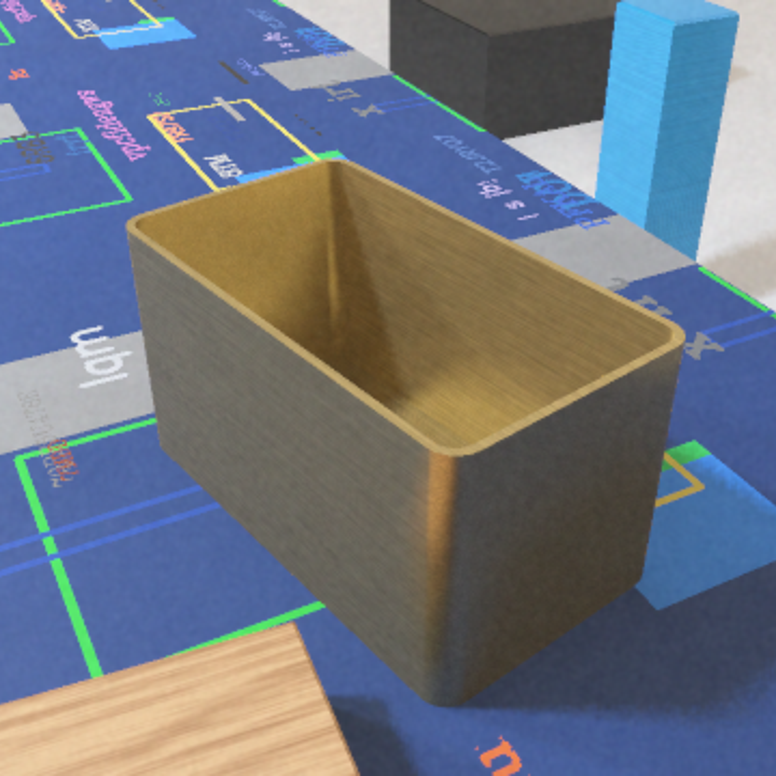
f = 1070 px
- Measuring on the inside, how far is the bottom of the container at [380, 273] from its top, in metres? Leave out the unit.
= 0.066
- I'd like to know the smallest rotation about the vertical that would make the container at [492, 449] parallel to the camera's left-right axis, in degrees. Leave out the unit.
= 51
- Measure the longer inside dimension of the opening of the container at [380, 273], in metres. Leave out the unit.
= 0.123
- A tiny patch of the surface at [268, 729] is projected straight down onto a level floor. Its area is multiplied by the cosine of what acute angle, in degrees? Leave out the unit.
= 0
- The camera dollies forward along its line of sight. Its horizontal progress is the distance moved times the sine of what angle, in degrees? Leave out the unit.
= 56
